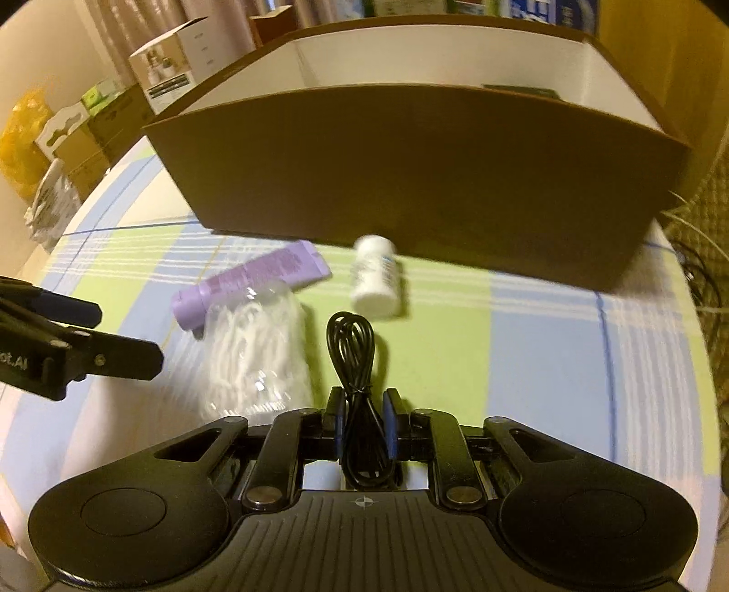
1. Estimate the camera's range to the small white bottle at (375,278).
7.5 inches
2. Camera-to-spot at pixel (509,252) range?
7.4 inches
3. I want the one farther from the camera, the brown cardboard box at (410,159) or the purple tube at (255,280).
the purple tube
4. How far is the small white bottle at (375,278) from the spot at pixel (591,253)?
5.0 inches
5. In this image, which is closer: the spot at pixel (141,385) or the spot at pixel (527,452)?
the spot at pixel (527,452)
6. If I'm looking through this camera, how far away is the spot at pixel (540,405)?
6.1 inches
7. Guess how far the spot at pixel (374,433) is from the lens.
5.0 inches
